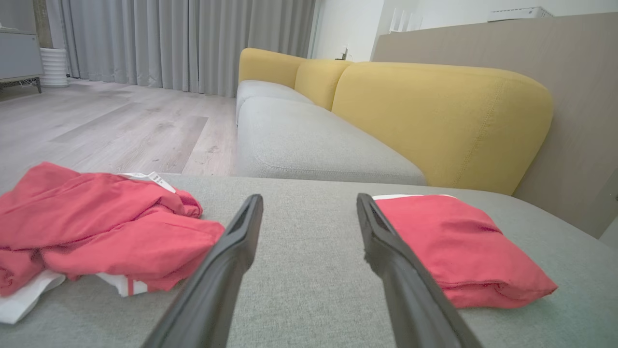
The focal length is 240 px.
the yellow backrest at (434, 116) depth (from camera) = 80.1 cm
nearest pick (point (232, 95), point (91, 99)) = point (91, 99)
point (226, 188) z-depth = 36.3 cm
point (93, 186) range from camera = 22.1 cm
